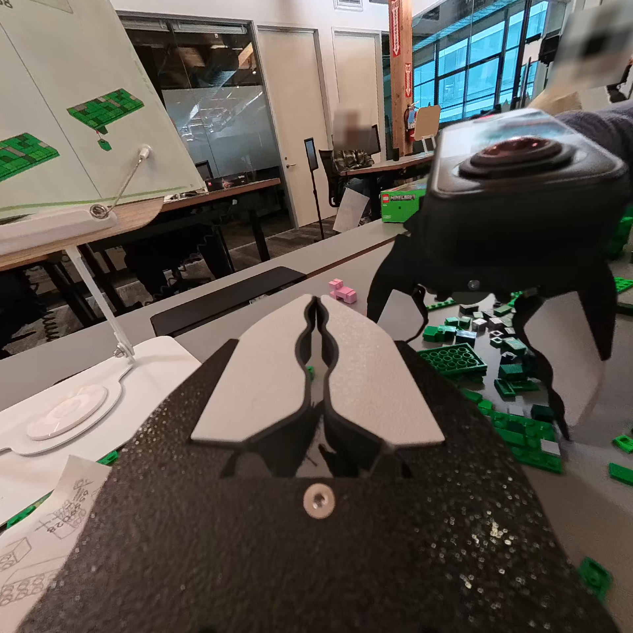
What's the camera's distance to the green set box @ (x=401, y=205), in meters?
0.650 m

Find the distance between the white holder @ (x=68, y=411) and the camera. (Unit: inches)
9.8 in

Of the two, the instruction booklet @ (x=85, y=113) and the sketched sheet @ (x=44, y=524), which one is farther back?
the instruction booklet

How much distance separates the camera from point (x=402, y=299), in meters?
0.169 m

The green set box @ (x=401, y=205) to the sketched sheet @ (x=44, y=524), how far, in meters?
0.732 m

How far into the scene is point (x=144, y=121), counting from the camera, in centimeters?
26.4 cm

